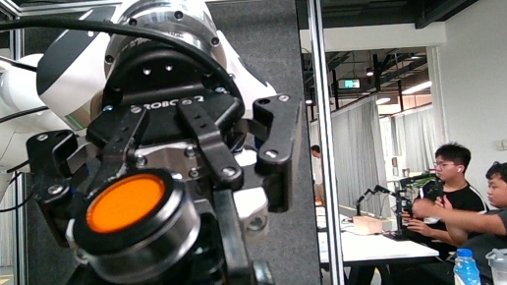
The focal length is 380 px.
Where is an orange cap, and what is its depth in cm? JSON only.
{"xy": [128, 201], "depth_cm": 11.0}
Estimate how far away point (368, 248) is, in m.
2.252
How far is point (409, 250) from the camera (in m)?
2.167
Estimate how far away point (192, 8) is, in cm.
26.7
